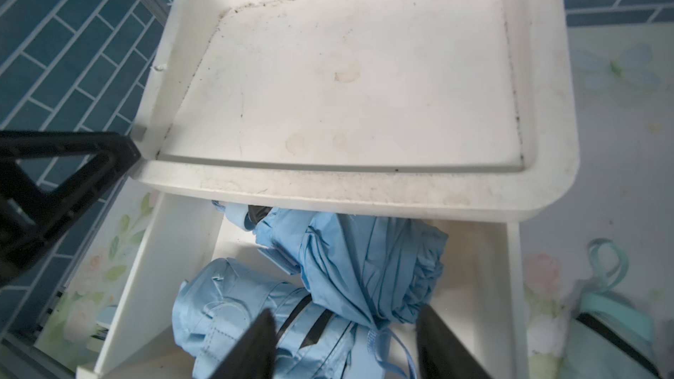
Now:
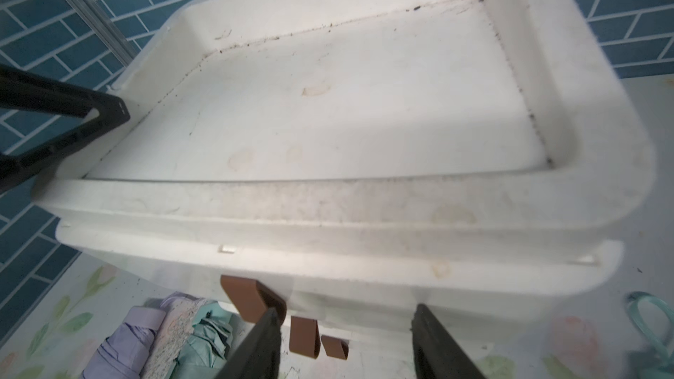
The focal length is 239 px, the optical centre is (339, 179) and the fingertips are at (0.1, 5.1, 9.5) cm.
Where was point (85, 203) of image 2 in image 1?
[184, 182]
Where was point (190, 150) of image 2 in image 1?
[247, 132]
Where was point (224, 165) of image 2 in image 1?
[283, 149]
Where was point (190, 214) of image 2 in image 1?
[277, 194]
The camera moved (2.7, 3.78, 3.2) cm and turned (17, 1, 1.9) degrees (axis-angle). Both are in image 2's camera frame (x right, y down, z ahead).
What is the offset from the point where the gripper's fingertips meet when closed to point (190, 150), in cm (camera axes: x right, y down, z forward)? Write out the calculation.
In image 1: (247, 132)
Lens distortion: small
With the camera's turn undone = (247, 132) rotated by (-17, -1, -1.9) degrees = (243, 207)
Disparity in y = 207 − 150 = 57 px
Pixels from centre = 207 − 179 = 28 px
Depth = (focal length × move down − pixels from centre × move ahead) / disparity = (239 × 3.78 − 28 × 3.2) / 57 = (903.42 − 89.6) / 57 = 813.82 / 57 = 14.3 cm
Right of the camera = (x − centre x) × depth / focal length = (190 − 339) × 14.3 / 239 = -8.9 cm
Down from the camera = (y − centre y) × depth / focal length = (150 − 179) × 14.3 / 239 = -1.7 cm
From the fingertips = (right, down, depth) − fingertips = (-8.9, -1.7, 14.3) − (0.1, 5.1, 9.5) = (-9.0, -6.8, 4.8) cm
Would the fingertips close on that exact spot? no
